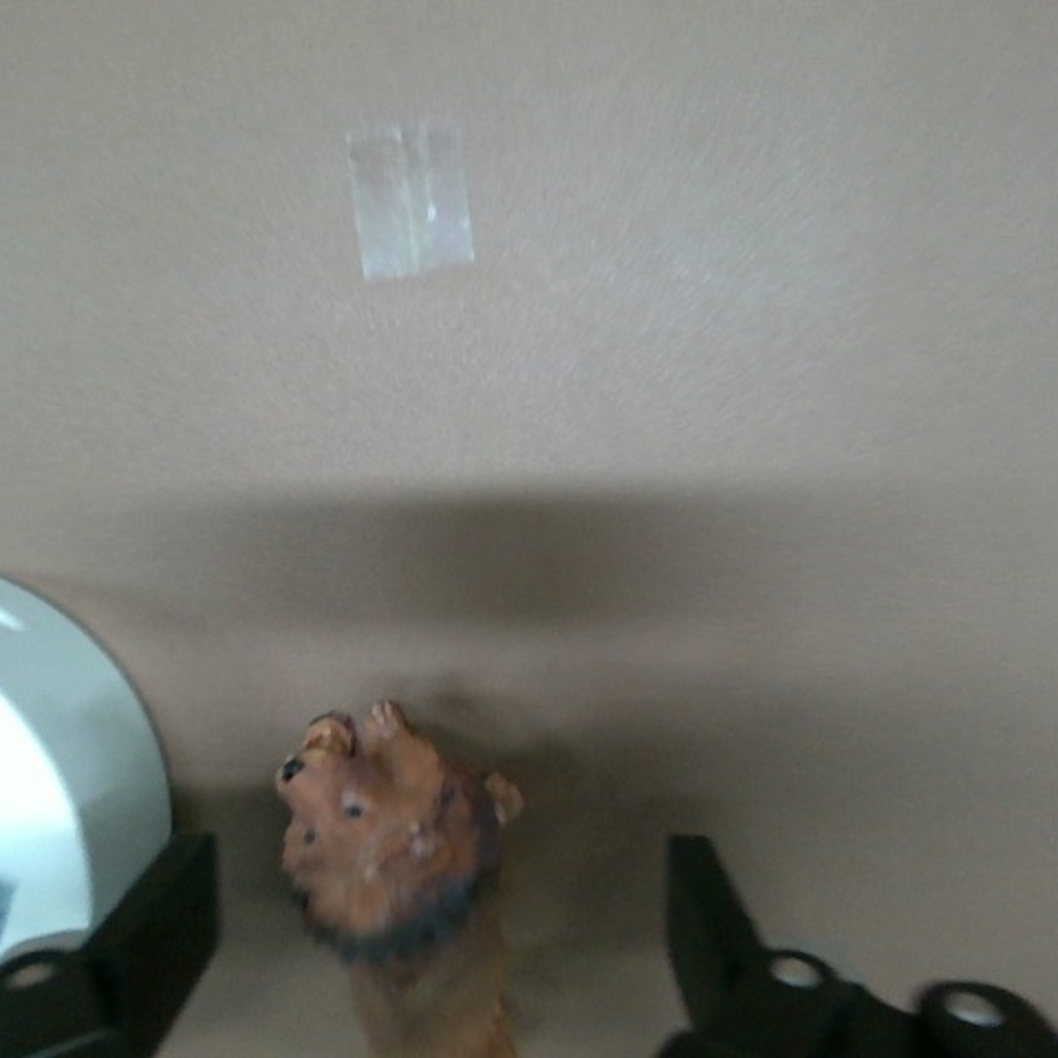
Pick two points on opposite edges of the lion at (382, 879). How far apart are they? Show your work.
Physical span ≈ 3.3 cm
Edges: (289, 879), (497, 879)
Apparent span = 497 - 289 = 208 px
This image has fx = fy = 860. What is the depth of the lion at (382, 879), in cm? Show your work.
Depth = focal length * physical span / apparent span = 860 * 3.3 / 208 = 13.6 cm
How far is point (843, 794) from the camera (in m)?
0.187
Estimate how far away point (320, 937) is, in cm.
13.2
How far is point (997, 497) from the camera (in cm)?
17.6
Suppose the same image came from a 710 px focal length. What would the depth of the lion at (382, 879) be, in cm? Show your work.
Depth = focal length * physical span / apparent span = 710 * 3.3 / 208 = 11.3 cm
